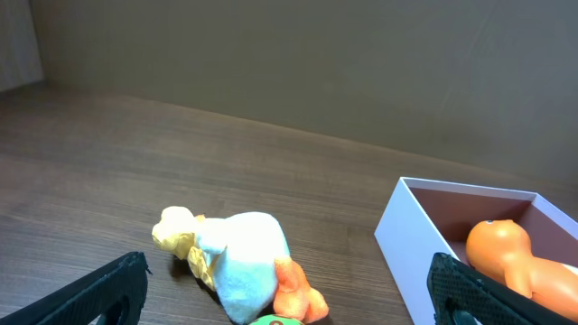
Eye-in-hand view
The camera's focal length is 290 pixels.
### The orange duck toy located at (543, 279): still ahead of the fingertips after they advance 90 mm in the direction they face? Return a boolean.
True

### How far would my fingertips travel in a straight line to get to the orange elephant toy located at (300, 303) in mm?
168

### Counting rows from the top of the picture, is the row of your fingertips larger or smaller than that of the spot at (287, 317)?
Smaller

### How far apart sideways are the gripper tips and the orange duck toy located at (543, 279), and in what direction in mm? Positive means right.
247

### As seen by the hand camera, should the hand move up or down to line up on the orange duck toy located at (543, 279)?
down

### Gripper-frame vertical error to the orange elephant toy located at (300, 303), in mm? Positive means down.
138

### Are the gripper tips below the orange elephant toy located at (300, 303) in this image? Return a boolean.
False

